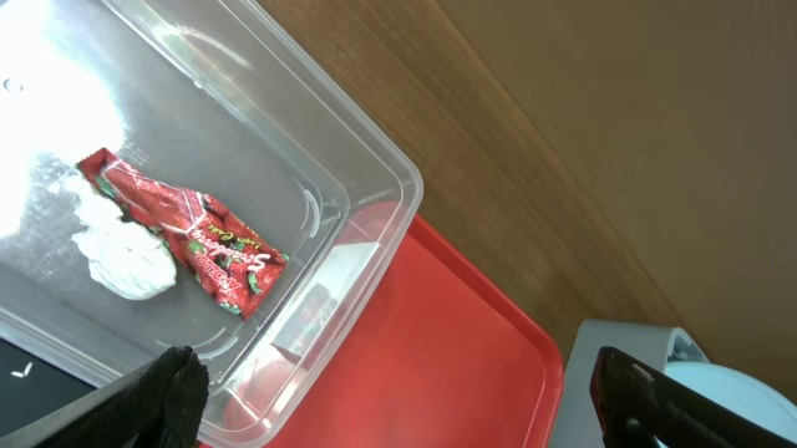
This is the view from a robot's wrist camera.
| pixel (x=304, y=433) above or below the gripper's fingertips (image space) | below |
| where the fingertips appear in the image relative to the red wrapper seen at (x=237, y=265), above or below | below |
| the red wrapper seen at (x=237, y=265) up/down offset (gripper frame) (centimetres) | down by 7.3 |
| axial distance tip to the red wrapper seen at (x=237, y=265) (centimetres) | 16.3 |
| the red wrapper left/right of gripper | left |
